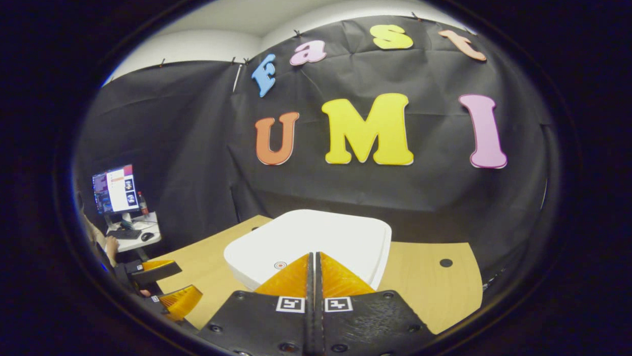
Of the lid at (340, 235) and the point at (402, 283), the one farther from the camera is the point at (402, 283).
Of the point at (346, 221) and the point at (222, 262), the one farther from the camera is the point at (222, 262).
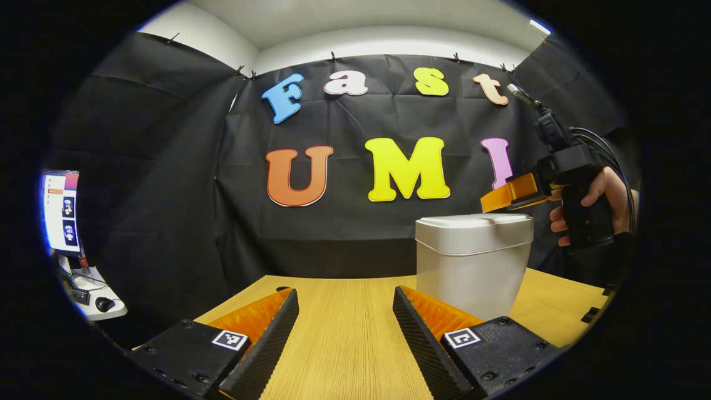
Of the point at (410, 253) and the white plastic desktop bin at (472, 263), the one farther from the camera is the point at (410, 253).
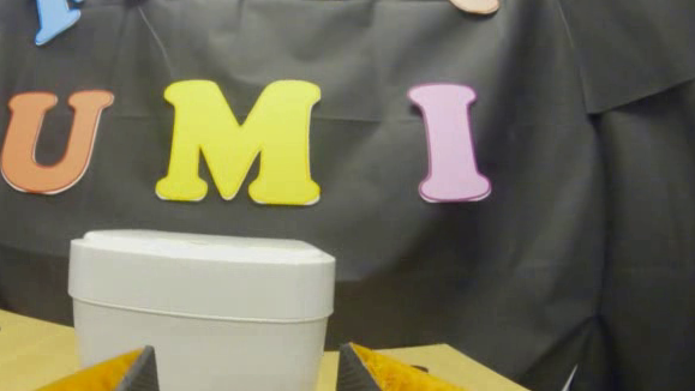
Of the white garbage bin at (202, 365) and the point at (331, 247), the one farther from the camera is the point at (331, 247).
